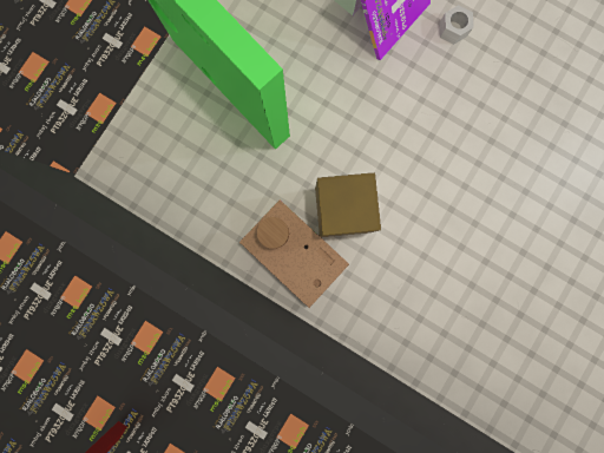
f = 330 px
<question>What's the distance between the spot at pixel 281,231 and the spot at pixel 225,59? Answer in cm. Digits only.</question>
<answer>16.2</answer>
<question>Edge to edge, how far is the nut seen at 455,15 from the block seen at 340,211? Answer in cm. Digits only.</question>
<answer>20.0</answer>
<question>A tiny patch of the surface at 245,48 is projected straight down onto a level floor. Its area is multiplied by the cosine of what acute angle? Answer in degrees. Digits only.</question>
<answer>0</answer>
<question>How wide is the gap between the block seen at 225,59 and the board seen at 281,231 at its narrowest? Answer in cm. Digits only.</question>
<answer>6.2</answer>
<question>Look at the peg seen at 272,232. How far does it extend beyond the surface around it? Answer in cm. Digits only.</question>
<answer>2.2</answer>
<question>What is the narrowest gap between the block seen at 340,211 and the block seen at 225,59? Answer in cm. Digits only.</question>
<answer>6.5</answer>
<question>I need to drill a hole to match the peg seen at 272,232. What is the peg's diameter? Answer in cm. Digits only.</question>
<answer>3.2</answer>
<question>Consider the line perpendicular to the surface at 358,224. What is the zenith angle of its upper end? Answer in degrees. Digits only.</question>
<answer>0</answer>
